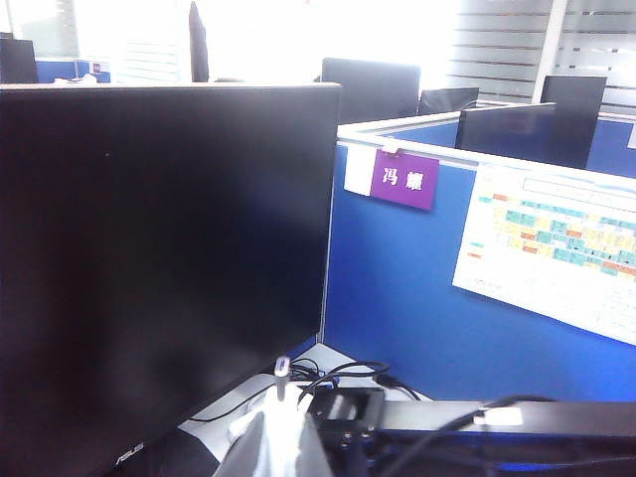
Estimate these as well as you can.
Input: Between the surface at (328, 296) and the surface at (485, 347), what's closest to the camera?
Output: surface at (485, 347)
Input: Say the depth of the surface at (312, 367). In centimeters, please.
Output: 89.7
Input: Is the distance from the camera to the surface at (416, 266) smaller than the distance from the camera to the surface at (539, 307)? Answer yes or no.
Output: no
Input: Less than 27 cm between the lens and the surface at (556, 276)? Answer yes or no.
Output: no
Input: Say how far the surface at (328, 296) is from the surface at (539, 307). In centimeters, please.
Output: 41.7
